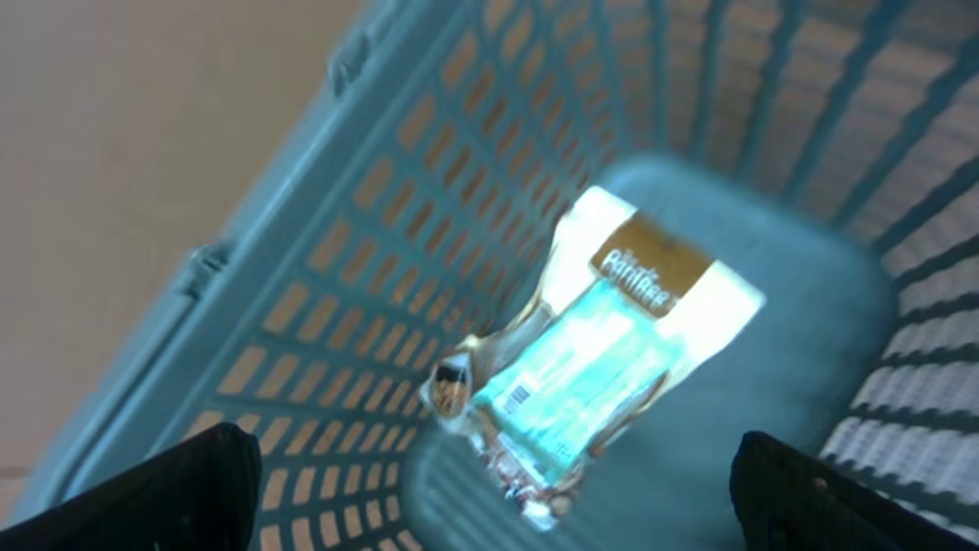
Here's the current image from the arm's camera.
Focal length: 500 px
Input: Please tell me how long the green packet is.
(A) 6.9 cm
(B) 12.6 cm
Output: (B) 12.6 cm
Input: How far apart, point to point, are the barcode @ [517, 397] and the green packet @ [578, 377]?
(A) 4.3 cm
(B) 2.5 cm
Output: (A) 4.3 cm
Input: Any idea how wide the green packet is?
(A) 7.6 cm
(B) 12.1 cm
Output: (A) 7.6 cm
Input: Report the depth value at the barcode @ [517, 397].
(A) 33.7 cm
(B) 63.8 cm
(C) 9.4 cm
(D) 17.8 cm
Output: (A) 33.7 cm
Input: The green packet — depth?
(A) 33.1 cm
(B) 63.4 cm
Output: (A) 33.1 cm
